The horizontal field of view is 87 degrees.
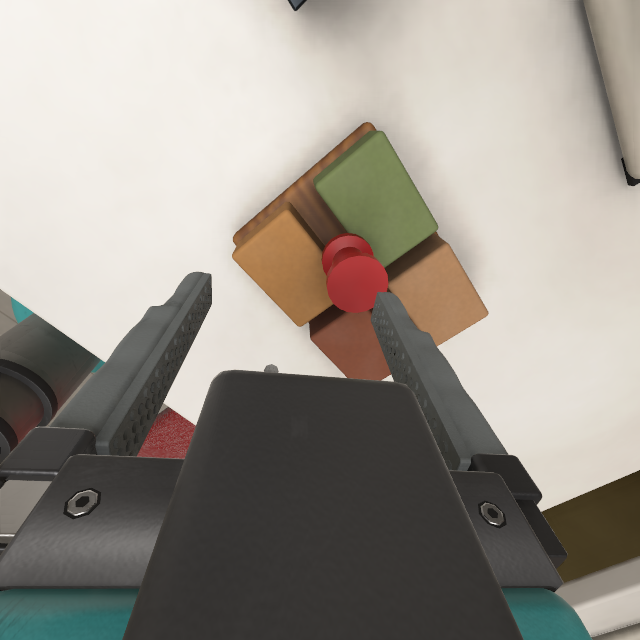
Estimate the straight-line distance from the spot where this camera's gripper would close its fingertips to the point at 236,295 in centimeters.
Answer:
20.9

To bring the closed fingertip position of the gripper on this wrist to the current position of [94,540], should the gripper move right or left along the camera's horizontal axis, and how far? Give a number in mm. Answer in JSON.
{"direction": "left", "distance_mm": 19}

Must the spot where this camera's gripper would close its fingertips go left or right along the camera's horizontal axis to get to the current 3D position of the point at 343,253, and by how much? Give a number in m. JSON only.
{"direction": "right", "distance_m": 0.031}

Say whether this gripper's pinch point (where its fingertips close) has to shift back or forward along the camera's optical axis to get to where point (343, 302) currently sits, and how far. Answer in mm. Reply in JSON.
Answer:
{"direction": "forward", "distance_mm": 75}

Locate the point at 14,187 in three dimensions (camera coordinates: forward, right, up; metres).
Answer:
(0.296, -0.271, 0.118)

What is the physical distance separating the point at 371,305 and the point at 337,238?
6.5 centimetres

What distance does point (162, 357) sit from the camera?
10.1cm

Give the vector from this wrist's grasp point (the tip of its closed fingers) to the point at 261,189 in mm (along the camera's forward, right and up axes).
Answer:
(142, -42, 110)

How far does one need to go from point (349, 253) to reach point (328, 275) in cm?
2.1

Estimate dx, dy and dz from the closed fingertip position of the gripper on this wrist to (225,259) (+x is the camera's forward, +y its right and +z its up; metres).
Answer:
(0.172, -0.084, 0.051)

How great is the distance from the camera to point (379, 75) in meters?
0.272

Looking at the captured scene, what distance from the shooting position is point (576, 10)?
0.260 m

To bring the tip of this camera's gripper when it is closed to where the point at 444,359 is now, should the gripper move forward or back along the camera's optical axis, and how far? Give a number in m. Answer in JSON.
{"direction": "back", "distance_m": 0.048}

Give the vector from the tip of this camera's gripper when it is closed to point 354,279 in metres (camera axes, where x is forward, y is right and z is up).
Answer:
(0.066, 0.037, 0.017)

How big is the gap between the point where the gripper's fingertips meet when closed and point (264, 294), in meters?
0.201

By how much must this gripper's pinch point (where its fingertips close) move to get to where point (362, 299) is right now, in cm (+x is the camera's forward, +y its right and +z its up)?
(7.4, 4.3, 0.4)

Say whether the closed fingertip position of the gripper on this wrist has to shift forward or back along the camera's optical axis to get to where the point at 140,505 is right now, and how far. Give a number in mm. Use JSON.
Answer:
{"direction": "back", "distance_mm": 116}

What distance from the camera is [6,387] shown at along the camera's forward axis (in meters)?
0.511

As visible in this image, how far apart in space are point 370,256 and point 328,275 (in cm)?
3.2

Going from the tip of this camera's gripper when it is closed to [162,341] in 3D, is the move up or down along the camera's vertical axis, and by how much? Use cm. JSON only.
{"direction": "down", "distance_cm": 1.8}
